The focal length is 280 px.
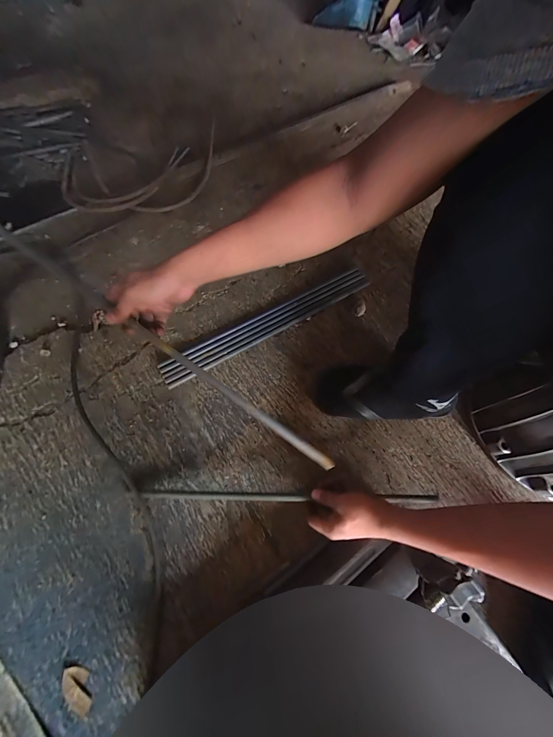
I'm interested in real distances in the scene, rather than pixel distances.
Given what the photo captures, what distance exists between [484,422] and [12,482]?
2.801 feet

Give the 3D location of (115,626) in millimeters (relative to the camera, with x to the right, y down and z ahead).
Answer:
(-240, 387, 422)

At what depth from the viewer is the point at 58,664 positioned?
0.401 m

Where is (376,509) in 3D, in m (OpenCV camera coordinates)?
(0.130, 0.183, 0.365)

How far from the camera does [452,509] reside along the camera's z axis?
0.334 meters

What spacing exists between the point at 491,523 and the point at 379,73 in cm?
147.9

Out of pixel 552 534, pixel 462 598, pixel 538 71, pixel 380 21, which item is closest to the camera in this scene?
pixel 538 71

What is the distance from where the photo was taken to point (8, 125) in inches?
34.18

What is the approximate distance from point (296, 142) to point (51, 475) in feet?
3.415

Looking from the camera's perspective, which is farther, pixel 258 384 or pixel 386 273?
pixel 386 273

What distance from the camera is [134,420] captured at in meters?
0.531

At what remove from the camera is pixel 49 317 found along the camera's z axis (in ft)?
2.034

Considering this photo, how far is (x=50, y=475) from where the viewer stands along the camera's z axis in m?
0.489

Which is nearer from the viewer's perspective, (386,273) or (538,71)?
(538,71)

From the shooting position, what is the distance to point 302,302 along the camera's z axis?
0.626m

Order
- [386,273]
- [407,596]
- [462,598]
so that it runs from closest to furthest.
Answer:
[462,598] → [407,596] → [386,273]

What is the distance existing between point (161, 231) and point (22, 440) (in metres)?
0.556

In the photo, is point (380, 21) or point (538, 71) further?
point (380, 21)

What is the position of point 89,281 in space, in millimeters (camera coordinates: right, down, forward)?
(-433, -200, 651)

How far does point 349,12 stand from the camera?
1.128m

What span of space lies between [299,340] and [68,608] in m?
0.584

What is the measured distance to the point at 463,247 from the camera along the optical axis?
244 millimetres

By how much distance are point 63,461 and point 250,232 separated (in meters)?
0.504
